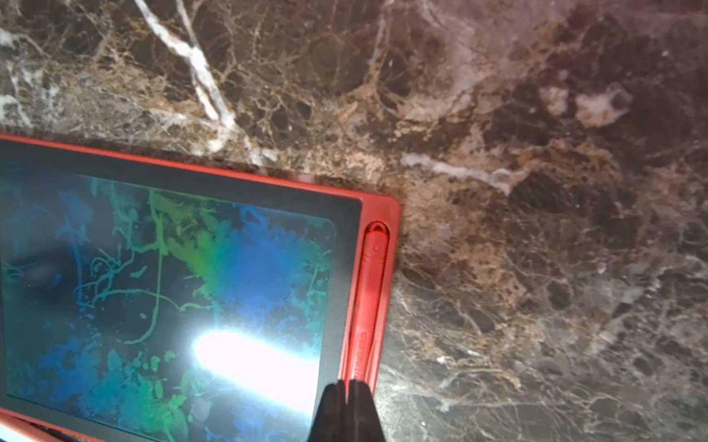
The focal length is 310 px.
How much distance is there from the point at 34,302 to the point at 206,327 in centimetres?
9.6

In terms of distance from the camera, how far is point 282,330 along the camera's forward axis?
0.134 meters

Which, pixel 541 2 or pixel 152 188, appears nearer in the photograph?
pixel 541 2

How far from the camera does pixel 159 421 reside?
0.150 meters

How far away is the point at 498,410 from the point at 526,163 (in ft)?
0.310

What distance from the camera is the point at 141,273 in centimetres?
14.1

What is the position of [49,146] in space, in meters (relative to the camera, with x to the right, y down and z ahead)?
(-0.144, -0.033, 0.139)

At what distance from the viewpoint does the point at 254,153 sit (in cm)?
13.1

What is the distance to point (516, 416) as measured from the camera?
129 millimetres

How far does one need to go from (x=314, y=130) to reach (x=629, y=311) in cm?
13.6

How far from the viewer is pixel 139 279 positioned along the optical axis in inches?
5.56

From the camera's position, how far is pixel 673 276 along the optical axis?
115 millimetres

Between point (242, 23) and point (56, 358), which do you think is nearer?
point (242, 23)

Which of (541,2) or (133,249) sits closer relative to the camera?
(541,2)

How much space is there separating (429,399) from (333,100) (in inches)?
4.89

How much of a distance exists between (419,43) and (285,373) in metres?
0.139

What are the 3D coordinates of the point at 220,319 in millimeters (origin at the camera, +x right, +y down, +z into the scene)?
(-61, 42, 138)

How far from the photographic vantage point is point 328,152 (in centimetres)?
12.6

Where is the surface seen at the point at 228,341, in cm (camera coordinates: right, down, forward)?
(-5.8, 5.2, 13.9)

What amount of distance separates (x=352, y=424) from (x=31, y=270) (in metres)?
0.180

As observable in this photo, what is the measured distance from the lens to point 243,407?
142 millimetres
